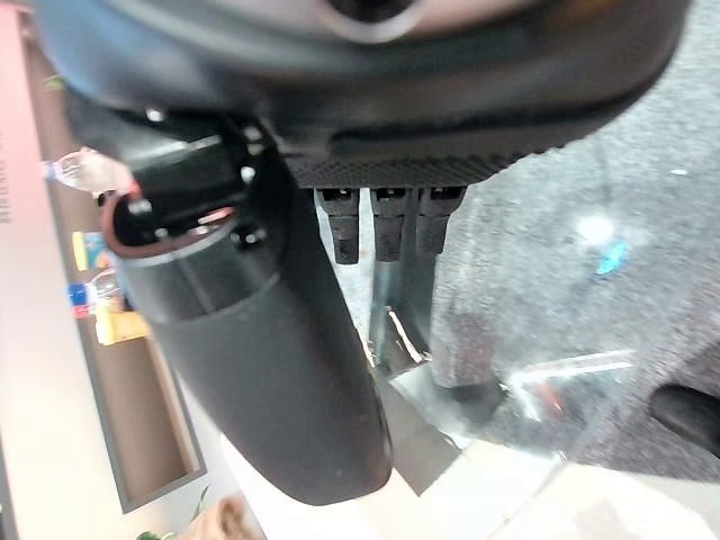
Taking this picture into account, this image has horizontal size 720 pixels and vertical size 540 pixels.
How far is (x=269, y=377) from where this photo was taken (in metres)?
0.078

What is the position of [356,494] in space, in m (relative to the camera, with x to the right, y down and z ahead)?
(0.000, 0.068, 0.108)

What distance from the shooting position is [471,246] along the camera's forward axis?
67.7cm

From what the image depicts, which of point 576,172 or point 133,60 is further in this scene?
point 576,172

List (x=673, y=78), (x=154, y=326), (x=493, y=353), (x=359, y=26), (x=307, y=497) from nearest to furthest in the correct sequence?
(x=359, y=26)
(x=154, y=326)
(x=307, y=497)
(x=673, y=78)
(x=493, y=353)

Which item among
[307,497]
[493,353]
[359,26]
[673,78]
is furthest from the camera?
[493,353]

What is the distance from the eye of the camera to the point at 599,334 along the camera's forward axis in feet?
1.753

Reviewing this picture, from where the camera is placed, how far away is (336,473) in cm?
9.9

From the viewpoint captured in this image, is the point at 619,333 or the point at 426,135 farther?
the point at 619,333

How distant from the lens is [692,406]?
1.529ft

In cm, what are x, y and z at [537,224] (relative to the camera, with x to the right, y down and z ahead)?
(30.5, -9.5, 58.1)

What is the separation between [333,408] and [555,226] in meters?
0.585

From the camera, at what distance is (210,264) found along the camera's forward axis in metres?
0.060

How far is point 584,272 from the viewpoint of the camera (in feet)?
1.766

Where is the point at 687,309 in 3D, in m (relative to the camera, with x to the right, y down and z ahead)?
(0.447, 0.040, 0.460)

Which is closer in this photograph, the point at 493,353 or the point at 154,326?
the point at 154,326

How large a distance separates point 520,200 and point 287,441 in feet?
2.027

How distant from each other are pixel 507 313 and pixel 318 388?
2.092ft

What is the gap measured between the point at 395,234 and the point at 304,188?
0.074m

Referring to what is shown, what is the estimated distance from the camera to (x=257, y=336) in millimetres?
71

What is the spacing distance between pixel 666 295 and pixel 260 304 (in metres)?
0.603

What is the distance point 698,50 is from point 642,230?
8.86 inches

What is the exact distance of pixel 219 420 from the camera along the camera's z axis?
0.081m
